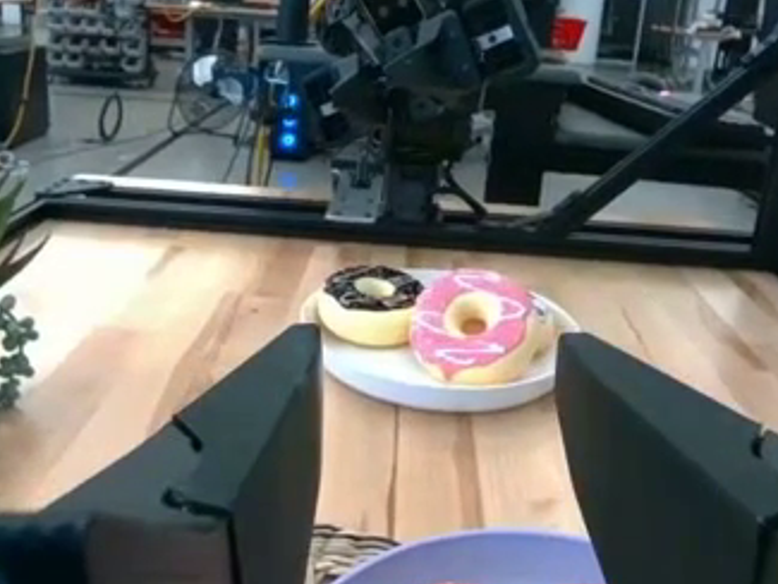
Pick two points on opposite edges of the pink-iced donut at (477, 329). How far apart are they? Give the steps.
Actual size ~ 8.7 cm
Edge pixels: (412, 318), (540, 336)
Size in the image = sqrt((540 - 412)**2 + (336 - 318)**2) = 129 px
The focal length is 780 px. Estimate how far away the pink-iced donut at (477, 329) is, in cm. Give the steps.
Depth = focal length * actual size / size in the image = 780 * 8.7 / 129 = 52.6 cm
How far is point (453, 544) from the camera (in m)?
0.315
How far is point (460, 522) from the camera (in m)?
0.370
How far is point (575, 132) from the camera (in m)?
1.220
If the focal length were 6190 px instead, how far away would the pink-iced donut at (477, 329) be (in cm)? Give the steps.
Depth = focal length * actual size / size in the image = 6190 * 8.7 / 129 = 417.5 cm
